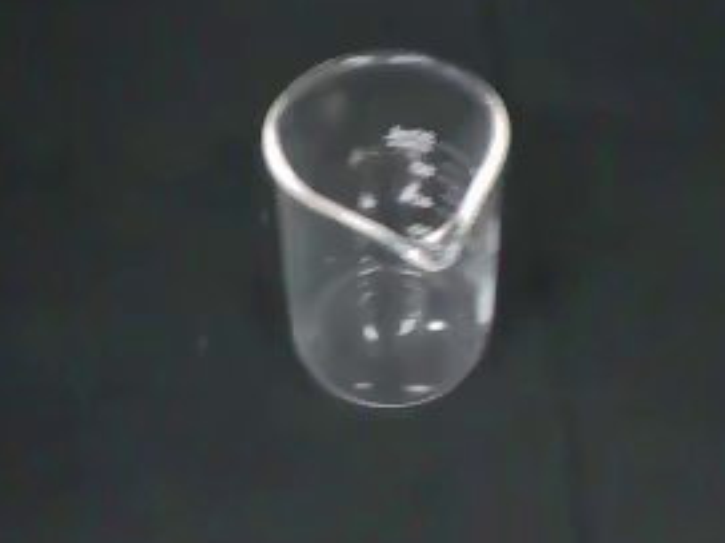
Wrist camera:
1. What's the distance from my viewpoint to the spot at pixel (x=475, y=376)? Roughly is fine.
approximately 41 cm
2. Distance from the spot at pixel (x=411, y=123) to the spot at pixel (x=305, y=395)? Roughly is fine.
approximately 7 cm
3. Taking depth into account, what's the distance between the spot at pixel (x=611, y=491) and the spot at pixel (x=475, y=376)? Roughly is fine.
approximately 4 cm
